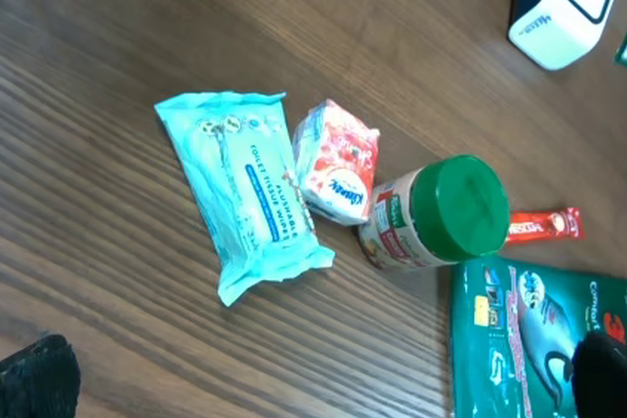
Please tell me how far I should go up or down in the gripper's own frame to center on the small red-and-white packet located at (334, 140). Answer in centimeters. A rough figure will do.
In the gripper's frame, the vertical correction needed to align with the small red-and-white packet located at (334, 140) is 4 centimeters down.
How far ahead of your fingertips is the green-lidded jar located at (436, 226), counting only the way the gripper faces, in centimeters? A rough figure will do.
About 18 centimeters along the axis.
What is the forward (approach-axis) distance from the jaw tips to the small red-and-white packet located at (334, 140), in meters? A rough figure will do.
Around 0.23 meters forward.
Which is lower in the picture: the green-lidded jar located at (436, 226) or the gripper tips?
In the picture, the gripper tips appear lower than the green-lidded jar located at (436, 226).
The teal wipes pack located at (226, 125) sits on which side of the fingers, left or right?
From what I can see, left.
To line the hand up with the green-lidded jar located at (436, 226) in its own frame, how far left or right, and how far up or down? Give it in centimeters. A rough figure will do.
To line the gripper up with the green-lidded jar located at (436, 226) in its own frame, it should move 7 centimeters right and 7 centimeters down.
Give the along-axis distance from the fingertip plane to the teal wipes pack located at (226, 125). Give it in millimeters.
The teal wipes pack located at (226, 125) is 202 millimeters ahead.
